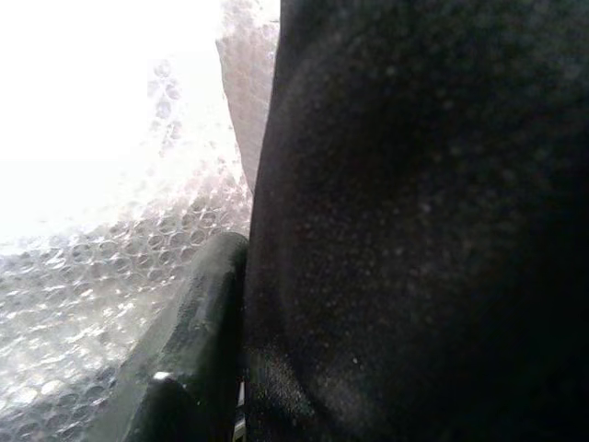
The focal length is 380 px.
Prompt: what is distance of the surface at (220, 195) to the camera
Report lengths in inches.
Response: approximately 7.2 inches

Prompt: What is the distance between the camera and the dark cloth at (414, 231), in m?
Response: approximately 0.062 metres

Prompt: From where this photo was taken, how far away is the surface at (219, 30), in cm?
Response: approximately 20.2 centimetres

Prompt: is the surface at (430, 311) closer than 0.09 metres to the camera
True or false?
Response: true

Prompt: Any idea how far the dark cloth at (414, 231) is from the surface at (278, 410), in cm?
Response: approximately 4.0 centimetres

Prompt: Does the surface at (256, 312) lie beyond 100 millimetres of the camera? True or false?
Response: false

